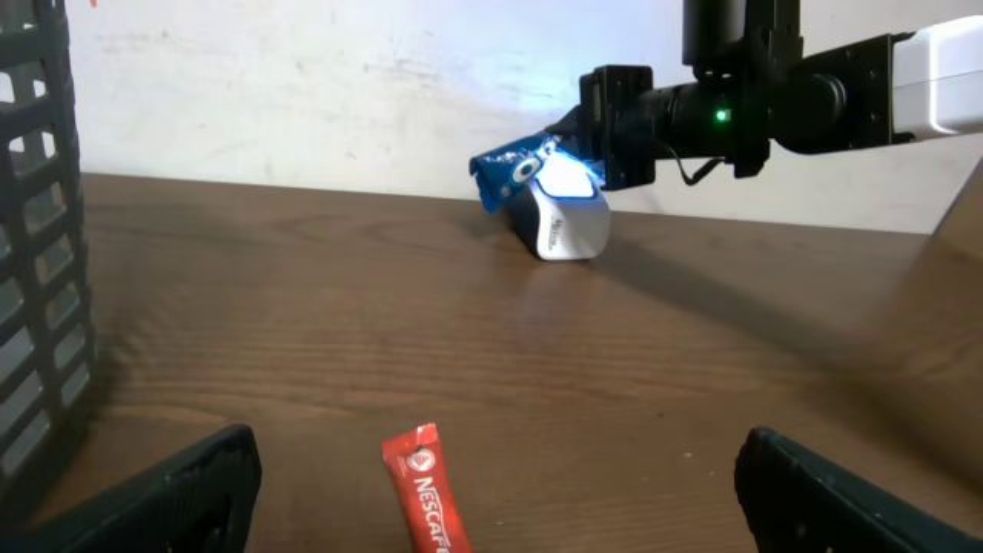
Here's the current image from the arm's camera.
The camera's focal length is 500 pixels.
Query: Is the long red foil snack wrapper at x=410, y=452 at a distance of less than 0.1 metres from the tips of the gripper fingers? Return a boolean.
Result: false
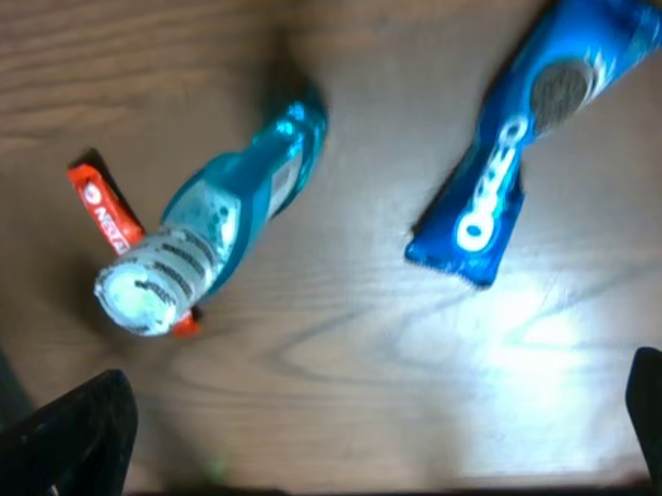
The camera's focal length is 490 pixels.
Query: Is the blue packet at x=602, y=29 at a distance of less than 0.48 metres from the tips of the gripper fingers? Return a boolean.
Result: true
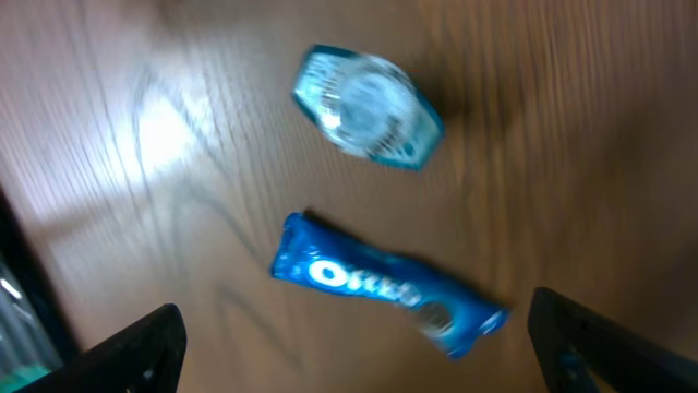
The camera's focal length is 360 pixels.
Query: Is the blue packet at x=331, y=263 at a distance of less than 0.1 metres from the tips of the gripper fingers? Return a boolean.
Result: false
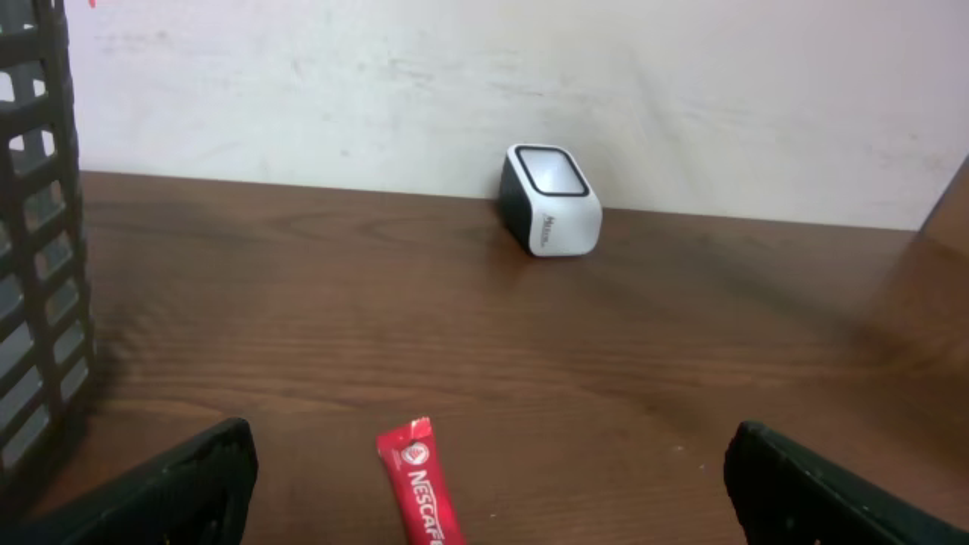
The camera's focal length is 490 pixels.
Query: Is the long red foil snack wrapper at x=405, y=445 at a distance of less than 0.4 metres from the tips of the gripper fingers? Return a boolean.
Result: true
